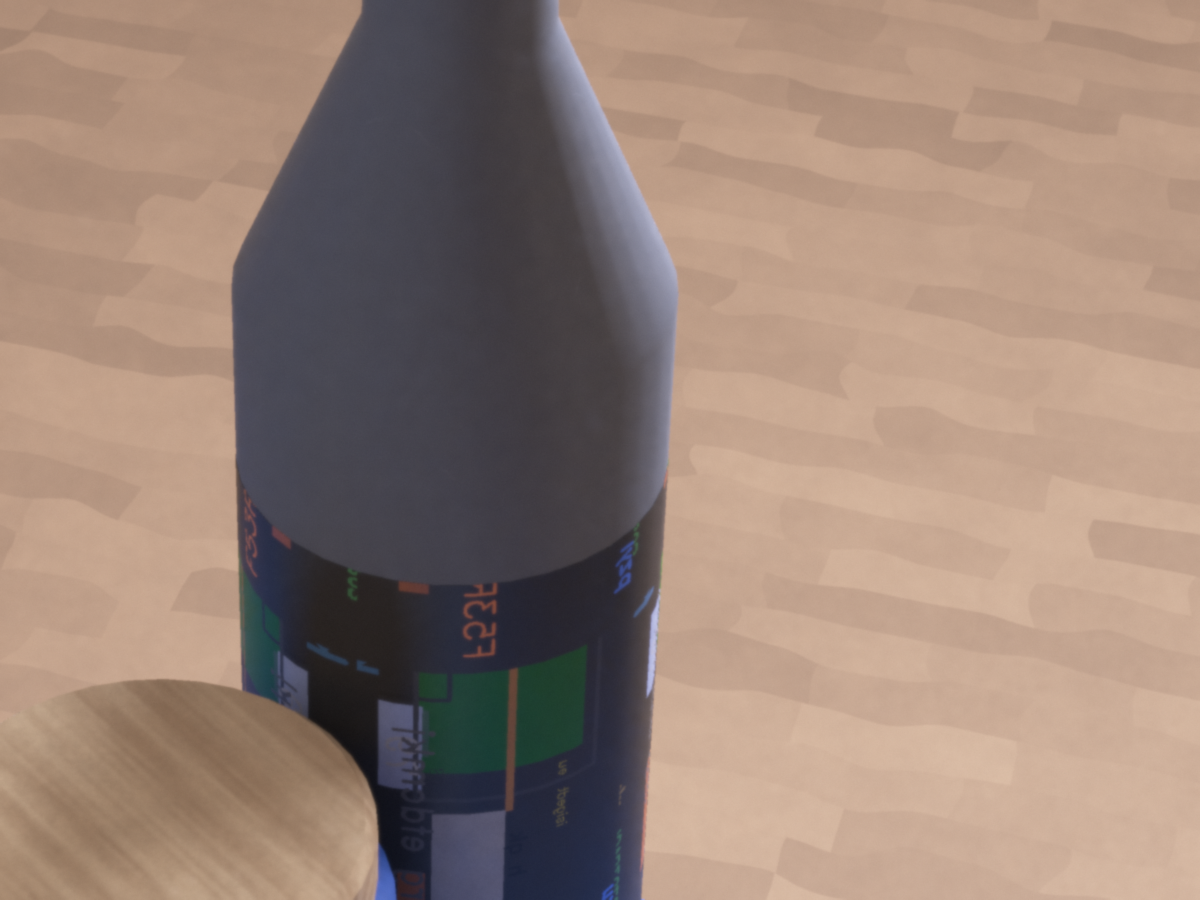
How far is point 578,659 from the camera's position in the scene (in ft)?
2.08

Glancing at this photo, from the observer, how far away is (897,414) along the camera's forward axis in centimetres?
223.2

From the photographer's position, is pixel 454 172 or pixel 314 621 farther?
pixel 314 621

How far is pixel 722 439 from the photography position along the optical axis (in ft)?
7.23

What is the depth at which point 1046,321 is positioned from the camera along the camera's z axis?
231.7 centimetres

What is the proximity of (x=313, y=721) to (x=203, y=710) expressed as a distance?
0.02 m

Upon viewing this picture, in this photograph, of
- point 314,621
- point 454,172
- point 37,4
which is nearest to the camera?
point 454,172

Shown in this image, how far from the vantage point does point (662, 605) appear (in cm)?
207.7

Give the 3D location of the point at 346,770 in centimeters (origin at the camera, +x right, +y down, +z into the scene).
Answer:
(-4.3, 5.4, 62.2)

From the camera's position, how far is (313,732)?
0.63 m

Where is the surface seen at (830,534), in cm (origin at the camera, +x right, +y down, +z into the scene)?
(13.5, 4.9, 213.5)

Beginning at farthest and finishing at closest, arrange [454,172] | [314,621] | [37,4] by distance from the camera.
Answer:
[37,4], [314,621], [454,172]

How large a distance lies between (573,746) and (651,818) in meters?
1.30

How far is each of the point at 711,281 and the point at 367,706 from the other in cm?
171.6

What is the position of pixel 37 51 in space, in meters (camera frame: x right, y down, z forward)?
(-0.389, -0.276, 2.531)

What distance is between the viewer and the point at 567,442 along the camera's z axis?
1.976 ft

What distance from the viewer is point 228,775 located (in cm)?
61.9

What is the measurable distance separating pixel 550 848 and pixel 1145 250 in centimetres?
177.8

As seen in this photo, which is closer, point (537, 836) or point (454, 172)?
point (454, 172)

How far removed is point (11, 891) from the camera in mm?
595

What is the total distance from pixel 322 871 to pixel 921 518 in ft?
5.14

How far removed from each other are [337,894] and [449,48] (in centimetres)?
13.9
